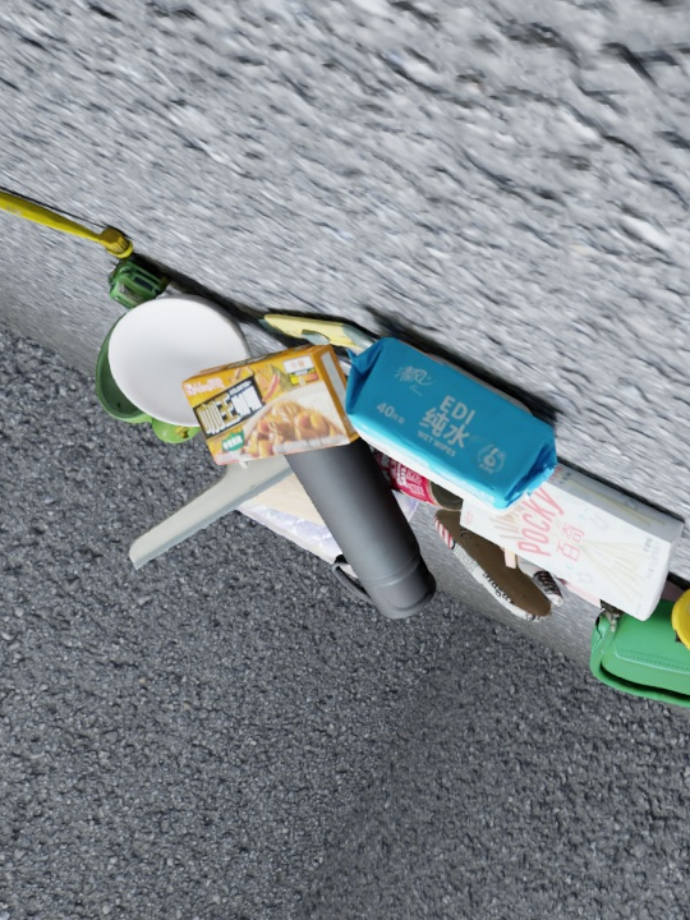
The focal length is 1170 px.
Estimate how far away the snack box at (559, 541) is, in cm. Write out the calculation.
Edge pixels: (466, 500), (662, 594)
Physical size ≈ 15.4 cm
Apparent size = sqrt((662 - 466)^2 + (594 - 500)^2) = 217 px
Distance = focal length * physical size / apparent size = 1170 * 15.4 / 217 = 83.0 cm
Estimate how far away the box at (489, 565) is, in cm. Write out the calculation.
Edge pixels: (434, 519), (556, 605)
Physical size ≈ 15.1 cm
Apparent size = sqrt((556 - 434)^2 + (605 - 519)^2) = 149 px
Distance = focal length * physical size / apparent size = 1170 * 15.1 / 149 = 118.6 cm
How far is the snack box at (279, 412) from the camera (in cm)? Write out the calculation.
Edge pixels: (196, 420), (345, 386)
Physical size ≈ 11.6 cm
Apparent size = sqrt((345 - 196)^2 + (420 - 386)^2) = 153 px
Distance = focal length * physical size / apparent size = 1170 * 11.6 / 153 = 88.7 cm
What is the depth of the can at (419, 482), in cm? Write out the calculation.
Edge pixels: (376, 459), (461, 507)
Physical size ≈ 8.5 cm
Apparent size = sqrt((461 - 376)^2 + (507 - 459)^2) = 98 px
Distance = focal length * physical size / apparent size = 1170 * 8.5 / 98 = 101.5 cm
